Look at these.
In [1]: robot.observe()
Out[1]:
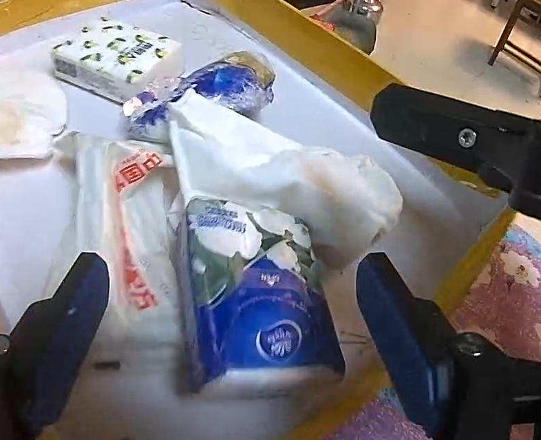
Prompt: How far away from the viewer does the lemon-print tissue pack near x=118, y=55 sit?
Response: Approximately 23 centimetres

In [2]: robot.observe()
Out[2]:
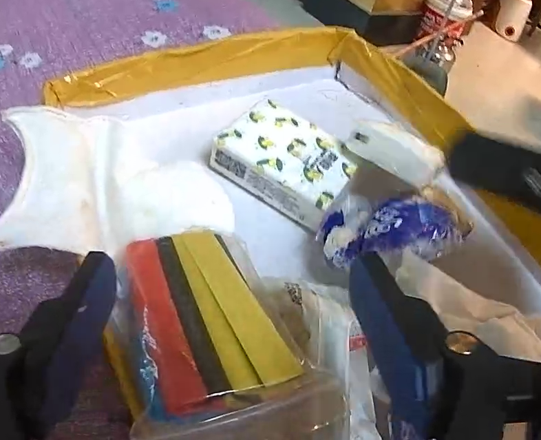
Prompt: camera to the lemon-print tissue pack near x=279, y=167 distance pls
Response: Approximately 22 centimetres

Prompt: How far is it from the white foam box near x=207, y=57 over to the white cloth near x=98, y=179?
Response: Approximately 12 centimetres

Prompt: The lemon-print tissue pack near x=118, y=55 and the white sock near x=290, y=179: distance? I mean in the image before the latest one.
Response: Approximately 14 centimetres

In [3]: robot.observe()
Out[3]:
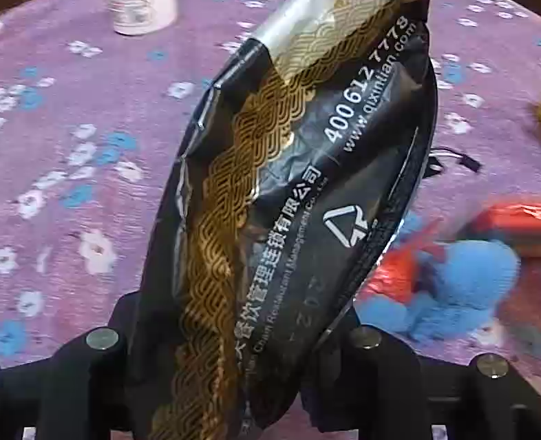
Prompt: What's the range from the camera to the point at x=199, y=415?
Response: Approximately 7 centimetres

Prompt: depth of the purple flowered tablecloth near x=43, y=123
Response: Approximately 32 centimetres

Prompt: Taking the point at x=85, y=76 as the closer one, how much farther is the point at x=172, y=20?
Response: Approximately 8 centimetres

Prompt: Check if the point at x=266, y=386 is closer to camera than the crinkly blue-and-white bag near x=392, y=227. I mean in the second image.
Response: Yes

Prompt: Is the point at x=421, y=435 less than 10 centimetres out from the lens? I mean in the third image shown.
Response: Yes

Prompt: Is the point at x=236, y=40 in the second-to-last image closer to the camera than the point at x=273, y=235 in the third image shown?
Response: No

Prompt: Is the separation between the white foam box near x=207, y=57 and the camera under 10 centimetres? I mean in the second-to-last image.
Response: No

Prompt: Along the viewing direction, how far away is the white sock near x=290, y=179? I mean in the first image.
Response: Approximately 18 centimetres

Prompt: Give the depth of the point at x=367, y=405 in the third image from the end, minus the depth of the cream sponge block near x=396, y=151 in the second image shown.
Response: -7 centimetres

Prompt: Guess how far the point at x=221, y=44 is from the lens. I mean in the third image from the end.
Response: Approximately 29 centimetres

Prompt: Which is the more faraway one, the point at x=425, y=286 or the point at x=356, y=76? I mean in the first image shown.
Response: The point at x=356, y=76

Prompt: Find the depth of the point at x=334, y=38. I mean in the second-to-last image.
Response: Approximately 30 centimetres

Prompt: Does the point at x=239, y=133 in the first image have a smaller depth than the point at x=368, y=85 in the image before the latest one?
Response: Yes

